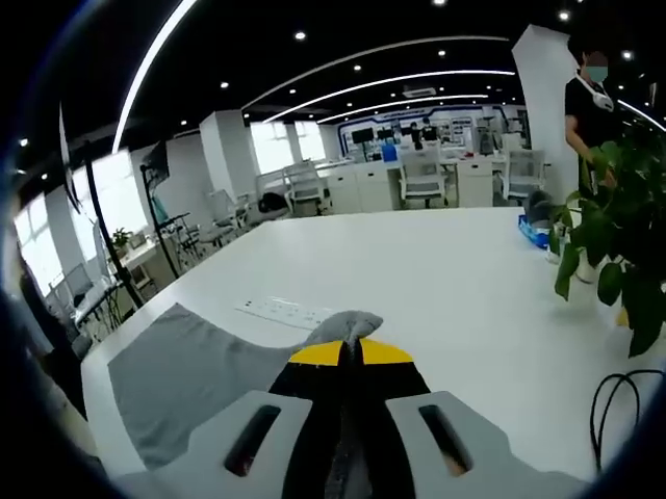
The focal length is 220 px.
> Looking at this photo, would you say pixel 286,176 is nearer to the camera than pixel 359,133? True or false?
true
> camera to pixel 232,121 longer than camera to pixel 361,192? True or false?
true
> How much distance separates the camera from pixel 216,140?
Depth: 356 centimetres.
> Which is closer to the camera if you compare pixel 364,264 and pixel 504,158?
The closer one is pixel 364,264.
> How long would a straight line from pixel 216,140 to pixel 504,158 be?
approx 479 centimetres
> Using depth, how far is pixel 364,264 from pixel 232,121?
About 486 centimetres.
